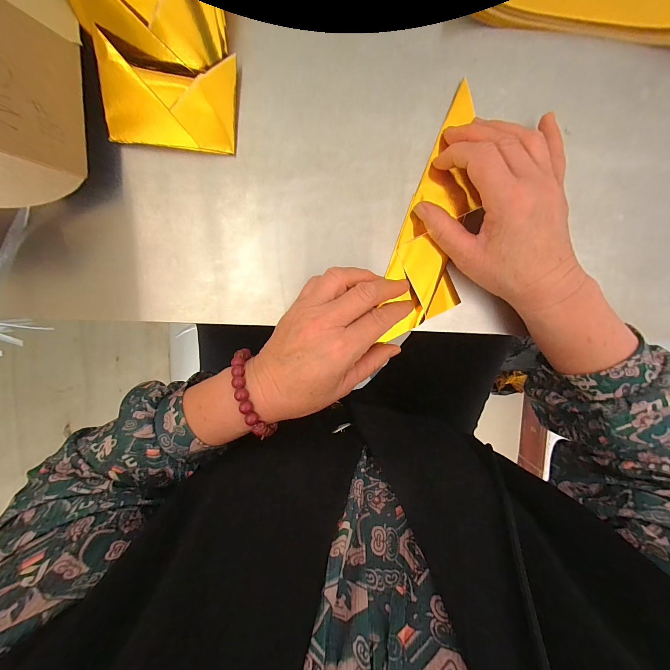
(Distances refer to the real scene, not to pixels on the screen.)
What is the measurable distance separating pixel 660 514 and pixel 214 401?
1.079 ft

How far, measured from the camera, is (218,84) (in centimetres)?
23.1

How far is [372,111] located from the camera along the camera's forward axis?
247mm

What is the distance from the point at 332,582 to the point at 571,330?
23.4 centimetres

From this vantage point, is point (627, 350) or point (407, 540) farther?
point (627, 350)

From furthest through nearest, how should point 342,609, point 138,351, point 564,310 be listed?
point 138,351 > point 564,310 > point 342,609

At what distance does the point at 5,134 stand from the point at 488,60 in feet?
1.190

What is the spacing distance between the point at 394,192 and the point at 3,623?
1.155 feet

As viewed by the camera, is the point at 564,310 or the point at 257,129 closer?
the point at 564,310

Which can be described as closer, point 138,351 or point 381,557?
point 381,557

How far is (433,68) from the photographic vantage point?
24.4cm

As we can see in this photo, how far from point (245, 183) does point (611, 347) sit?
320 mm

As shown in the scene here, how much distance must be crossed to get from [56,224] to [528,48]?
17.57 inches

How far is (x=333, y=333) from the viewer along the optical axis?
21.1 cm

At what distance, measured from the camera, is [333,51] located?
0.241 m

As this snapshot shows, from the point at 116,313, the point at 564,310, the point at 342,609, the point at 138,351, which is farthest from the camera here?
the point at 138,351

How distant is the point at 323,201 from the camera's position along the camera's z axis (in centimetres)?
25.2

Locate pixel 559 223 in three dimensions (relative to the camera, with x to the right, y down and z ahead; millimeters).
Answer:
(165, -82, 211)

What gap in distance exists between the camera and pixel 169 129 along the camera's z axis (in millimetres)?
235

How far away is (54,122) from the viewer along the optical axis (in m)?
0.205

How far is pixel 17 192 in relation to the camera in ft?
0.707

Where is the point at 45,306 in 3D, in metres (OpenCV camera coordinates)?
(-0.515, -0.051, 0.511)

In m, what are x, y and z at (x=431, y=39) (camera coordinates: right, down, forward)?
(0.082, -0.250, 0.242)
